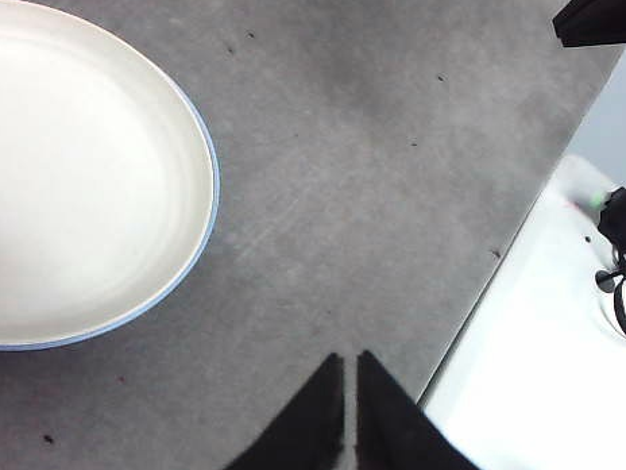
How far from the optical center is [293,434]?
0.294 feet

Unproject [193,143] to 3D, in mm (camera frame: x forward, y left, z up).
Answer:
(357, 68, 52)

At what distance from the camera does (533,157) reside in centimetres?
51.8

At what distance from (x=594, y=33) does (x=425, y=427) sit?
23.6cm

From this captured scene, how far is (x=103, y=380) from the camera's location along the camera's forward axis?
32.9cm

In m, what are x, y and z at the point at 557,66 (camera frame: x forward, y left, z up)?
(0.581, -0.238, 0.163)

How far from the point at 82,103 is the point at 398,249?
222 mm

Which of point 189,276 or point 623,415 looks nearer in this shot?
point 189,276

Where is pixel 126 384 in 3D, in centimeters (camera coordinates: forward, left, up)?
(33.3, 9.8, -7.9)

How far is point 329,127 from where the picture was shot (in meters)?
0.449

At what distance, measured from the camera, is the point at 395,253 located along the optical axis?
0.428m

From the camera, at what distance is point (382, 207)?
43.9 cm

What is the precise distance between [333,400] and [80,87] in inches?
12.65

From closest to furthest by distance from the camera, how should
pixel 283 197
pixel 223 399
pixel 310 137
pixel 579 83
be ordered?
1. pixel 223 399
2. pixel 283 197
3. pixel 310 137
4. pixel 579 83

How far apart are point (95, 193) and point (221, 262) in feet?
0.269

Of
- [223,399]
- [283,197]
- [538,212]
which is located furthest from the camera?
[538,212]

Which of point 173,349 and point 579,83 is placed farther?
point 579,83

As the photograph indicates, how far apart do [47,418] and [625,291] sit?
42.9 centimetres

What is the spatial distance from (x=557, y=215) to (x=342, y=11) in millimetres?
246

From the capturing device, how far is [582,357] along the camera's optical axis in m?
0.448

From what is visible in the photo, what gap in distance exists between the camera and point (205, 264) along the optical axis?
37.6 cm

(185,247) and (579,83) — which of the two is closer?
(185,247)

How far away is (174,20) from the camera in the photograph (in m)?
0.432
